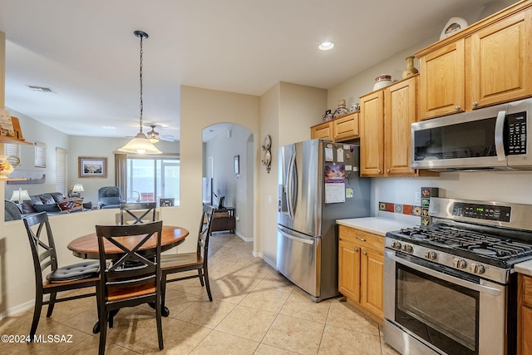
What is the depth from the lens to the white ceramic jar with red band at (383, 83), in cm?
258.8
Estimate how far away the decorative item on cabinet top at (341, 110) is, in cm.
318.6
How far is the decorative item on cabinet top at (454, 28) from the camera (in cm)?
195.0
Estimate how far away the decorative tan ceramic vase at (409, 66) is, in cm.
233.2
